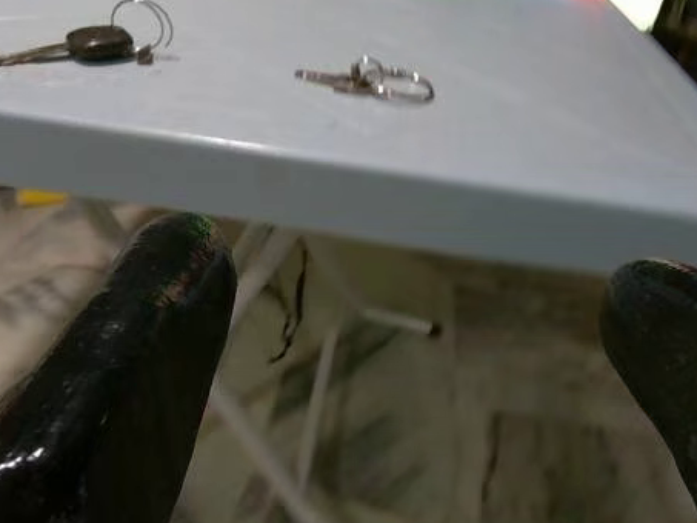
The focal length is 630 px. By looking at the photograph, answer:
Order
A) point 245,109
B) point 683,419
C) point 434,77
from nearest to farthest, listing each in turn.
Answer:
1. point 683,419
2. point 245,109
3. point 434,77

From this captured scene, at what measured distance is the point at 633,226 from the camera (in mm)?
280

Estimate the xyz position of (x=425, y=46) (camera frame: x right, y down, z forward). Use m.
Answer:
(0.056, -0.155, 0.444)

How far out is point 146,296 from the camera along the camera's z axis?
0.250 feet

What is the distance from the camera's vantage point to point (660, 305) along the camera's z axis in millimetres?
85

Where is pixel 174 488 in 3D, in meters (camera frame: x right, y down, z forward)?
(-0.021, 0.028, 0.080)

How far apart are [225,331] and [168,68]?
0.309 m

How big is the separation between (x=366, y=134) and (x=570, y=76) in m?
0.188

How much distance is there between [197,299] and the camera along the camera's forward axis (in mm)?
86

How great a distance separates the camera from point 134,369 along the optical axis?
0.066m

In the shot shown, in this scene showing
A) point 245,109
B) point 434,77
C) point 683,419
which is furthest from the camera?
point 434,77

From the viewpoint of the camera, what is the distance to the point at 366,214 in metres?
0.300

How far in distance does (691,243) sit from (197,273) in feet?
0.860

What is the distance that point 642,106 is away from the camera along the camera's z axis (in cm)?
38.9

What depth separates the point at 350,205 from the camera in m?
0.299

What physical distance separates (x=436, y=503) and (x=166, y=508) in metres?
0.940

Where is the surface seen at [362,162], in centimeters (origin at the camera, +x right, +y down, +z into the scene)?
(0.7, -4.7, 29.7)

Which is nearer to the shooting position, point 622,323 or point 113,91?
point 622,323

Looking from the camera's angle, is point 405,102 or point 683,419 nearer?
point 683,419

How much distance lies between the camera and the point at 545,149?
328 millimetres

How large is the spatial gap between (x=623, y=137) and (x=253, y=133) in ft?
0.685

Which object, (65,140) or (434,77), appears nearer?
(65,140)

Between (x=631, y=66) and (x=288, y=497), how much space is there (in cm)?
62.2
